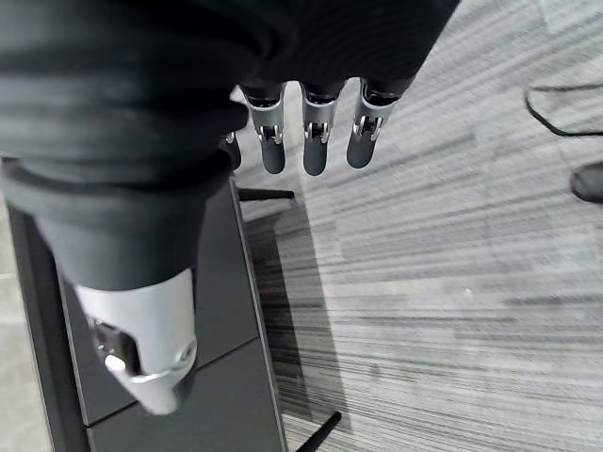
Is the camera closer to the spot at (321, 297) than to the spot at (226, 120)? no
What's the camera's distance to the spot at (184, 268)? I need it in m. 0.075
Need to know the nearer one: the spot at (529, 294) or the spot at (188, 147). spot at (188, 147)
